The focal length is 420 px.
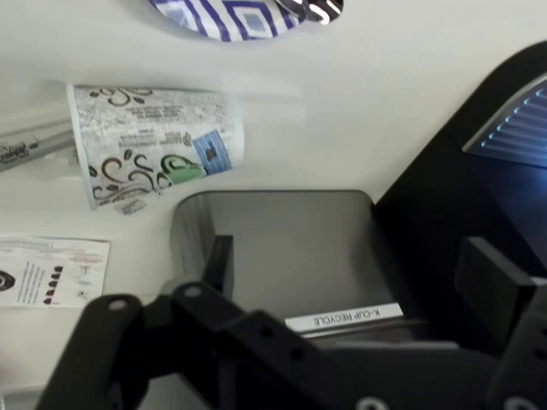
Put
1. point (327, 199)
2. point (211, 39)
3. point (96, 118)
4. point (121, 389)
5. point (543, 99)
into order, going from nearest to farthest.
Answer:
point (121, 389) < point (96, 118) < point (211, 39) < point (543, 99) < point (327, 199)

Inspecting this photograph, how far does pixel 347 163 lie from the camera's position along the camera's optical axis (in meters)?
0.452

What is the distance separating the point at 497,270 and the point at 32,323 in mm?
559

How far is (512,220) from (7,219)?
46.7 cm

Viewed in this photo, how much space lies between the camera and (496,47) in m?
0.378

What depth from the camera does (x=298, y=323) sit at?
360mm

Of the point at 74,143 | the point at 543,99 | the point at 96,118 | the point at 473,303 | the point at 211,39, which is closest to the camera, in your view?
the point at 473,303

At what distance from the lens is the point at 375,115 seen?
40.5cm

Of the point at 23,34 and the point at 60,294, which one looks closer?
the point at 23,34

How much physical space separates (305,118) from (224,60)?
100 mm

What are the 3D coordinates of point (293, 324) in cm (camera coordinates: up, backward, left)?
(-10.3, -35.7, -1.7)

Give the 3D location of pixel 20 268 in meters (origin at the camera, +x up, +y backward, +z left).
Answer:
(-0.068, -0.443, 0.271)

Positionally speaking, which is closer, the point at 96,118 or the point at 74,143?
the point at 96,118

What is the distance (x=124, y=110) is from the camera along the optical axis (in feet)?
0.905

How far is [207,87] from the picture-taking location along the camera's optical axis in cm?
33.4

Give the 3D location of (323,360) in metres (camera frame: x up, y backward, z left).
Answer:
(-0.030, -0.081, -0.010)

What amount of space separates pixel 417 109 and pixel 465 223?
0.122 meters

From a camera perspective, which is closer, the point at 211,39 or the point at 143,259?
the point at 211,39

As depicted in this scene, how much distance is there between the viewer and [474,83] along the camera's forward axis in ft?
1.330

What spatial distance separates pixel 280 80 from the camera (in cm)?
34.8

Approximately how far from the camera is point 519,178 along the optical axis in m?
0.441

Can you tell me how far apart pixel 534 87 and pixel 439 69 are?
8.2cm

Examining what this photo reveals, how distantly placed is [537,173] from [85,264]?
513 millimetres
